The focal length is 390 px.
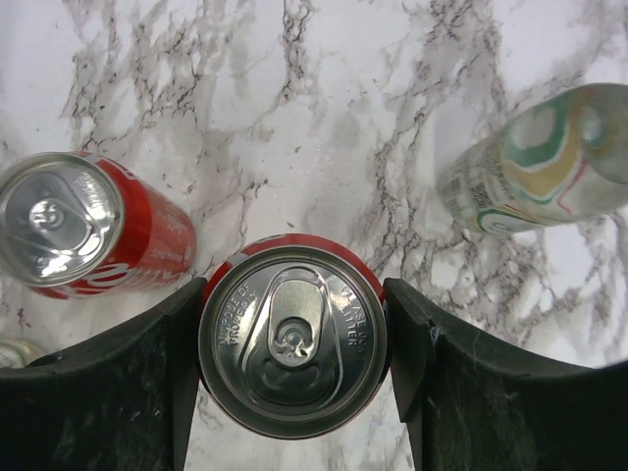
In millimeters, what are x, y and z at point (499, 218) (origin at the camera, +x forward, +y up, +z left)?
(226, 11, -108)

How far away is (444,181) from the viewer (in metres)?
0.280

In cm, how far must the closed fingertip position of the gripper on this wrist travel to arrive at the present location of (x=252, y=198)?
14.0

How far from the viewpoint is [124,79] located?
0.905 ft

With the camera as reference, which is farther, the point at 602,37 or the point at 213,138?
the point at 602,37

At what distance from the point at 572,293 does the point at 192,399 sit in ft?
0.951

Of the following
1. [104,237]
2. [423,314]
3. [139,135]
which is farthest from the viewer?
[139,135]

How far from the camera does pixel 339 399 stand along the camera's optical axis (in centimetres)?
11.2

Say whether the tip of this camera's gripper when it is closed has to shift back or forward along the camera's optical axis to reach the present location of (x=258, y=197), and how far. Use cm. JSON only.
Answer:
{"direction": "forward", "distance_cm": 12.7}

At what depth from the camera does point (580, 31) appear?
313 mm

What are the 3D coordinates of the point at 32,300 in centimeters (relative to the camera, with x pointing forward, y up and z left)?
(25.6, -4.2, 19.0)

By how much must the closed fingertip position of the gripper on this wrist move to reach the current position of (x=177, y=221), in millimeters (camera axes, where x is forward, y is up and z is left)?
(70, 27, 72)

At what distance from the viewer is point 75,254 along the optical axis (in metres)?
0.151

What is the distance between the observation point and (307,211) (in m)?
0.278

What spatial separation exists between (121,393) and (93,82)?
27.4 cm

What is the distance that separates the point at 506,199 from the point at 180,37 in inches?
9.89

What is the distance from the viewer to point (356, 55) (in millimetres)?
293

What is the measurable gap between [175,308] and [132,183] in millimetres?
84

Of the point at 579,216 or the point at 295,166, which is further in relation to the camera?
the point at 295,166

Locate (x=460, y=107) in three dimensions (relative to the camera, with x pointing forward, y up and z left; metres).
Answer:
(0.297, 0.100, -0.112)

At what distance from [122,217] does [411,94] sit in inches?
9.02

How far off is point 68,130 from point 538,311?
1.200ft

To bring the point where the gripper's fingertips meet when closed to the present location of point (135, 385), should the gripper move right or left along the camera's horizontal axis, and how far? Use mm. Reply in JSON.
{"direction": "left", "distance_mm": 30}

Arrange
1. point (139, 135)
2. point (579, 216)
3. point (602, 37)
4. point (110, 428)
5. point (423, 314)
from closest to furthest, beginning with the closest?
point (110, 428), point (423, 314), point (579, 216), point (139, 135), point (602, 37)

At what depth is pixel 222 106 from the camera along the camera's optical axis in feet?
0.920

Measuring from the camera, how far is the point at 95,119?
0.271 meters

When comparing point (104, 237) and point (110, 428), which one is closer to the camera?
point (110, 428)
